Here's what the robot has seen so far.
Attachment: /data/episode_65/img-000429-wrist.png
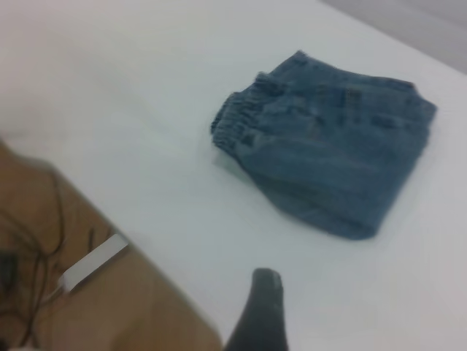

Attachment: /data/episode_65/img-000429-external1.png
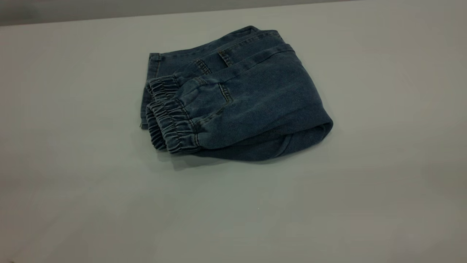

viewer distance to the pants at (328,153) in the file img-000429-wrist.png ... 59.4 centimetres
